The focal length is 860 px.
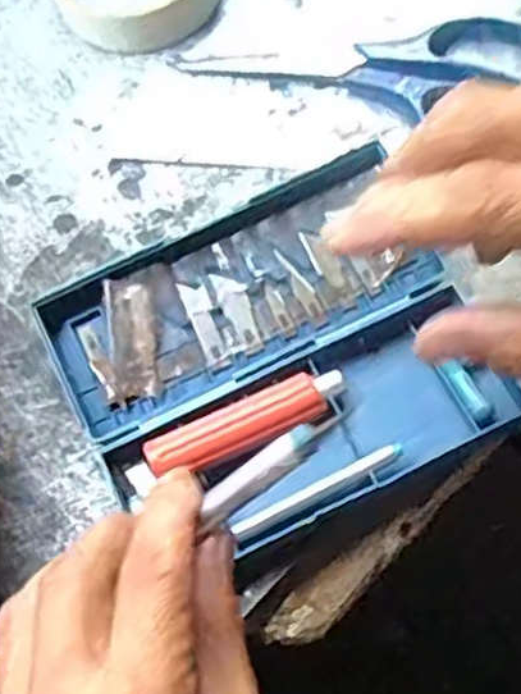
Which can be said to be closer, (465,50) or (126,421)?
(126,421)

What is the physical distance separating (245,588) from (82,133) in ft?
0.754

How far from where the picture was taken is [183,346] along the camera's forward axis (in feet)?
1.153

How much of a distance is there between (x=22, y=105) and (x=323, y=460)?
236mm

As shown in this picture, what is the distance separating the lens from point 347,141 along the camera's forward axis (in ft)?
1.295

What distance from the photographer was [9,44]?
44.8cm

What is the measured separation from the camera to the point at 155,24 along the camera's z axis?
0.429 m

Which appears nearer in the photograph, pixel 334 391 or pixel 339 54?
pixel 334 391

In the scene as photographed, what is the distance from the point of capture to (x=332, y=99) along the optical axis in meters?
0.405

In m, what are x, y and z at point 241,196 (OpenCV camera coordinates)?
(-0.008, -0.067, 0.393)

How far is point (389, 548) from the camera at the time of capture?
323mm

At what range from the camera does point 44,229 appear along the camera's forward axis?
39.7cm

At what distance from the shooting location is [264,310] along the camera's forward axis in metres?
0.352

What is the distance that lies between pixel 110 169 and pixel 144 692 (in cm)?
26.2

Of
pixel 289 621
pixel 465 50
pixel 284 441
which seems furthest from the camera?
pixel 465 50

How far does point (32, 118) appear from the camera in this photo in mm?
425

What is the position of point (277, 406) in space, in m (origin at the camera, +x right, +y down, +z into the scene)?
(0.006, 0.023, 0.323)

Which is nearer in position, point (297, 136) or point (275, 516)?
point (275, 516)

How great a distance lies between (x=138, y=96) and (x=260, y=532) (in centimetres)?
22.5

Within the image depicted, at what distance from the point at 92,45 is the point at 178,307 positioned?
0.545ft

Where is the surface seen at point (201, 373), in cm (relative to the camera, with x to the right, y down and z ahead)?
(-2.4, 1.1, 34.8)

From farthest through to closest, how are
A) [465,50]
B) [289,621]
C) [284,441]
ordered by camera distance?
[465,50], [289,621], [284,441]

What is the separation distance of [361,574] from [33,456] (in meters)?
0.140
